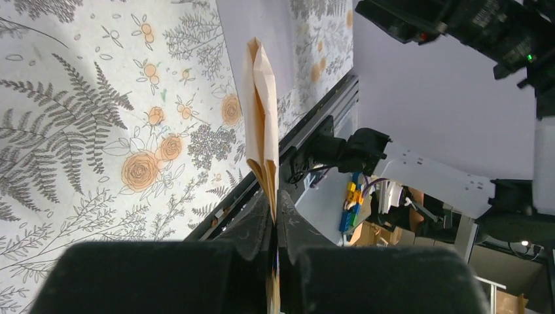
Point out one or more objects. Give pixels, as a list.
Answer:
- letter (262, 118)

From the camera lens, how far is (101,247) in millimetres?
33

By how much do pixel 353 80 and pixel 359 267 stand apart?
2.661 ft

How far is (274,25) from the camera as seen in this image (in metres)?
0.425

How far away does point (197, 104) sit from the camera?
1.075 feet

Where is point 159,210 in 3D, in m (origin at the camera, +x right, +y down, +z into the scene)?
(-0.132, 0.055, 0.309)

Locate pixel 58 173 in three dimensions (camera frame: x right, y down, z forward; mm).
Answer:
(-174, 11, 220)

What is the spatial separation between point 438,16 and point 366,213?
844 millimetres

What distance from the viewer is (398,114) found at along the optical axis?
821mm

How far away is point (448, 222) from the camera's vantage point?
1438mm

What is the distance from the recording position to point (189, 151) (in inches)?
13.02

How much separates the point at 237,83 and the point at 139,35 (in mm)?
145

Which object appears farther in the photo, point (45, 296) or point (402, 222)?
point (402, 222)

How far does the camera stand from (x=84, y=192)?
0.239 metres

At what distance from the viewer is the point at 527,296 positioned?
356.3 centimetres

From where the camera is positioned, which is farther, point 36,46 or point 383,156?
point 383,156

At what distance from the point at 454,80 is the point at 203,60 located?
65.1 centimetres

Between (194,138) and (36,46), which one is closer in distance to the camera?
(36,46)
